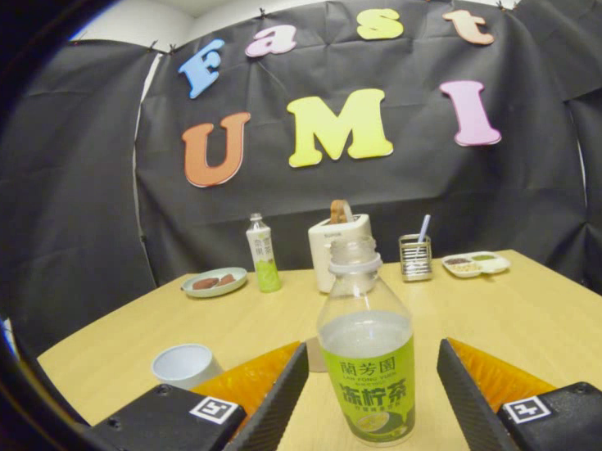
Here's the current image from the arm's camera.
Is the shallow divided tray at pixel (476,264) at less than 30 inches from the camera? yes
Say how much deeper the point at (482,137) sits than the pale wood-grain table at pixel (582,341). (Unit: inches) 20.2 inches
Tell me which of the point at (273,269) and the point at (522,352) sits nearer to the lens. the point at (522,352)
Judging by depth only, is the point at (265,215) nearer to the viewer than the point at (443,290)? no
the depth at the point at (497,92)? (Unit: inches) 24.3 inches
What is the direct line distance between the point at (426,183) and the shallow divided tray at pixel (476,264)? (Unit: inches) 13.7 inches
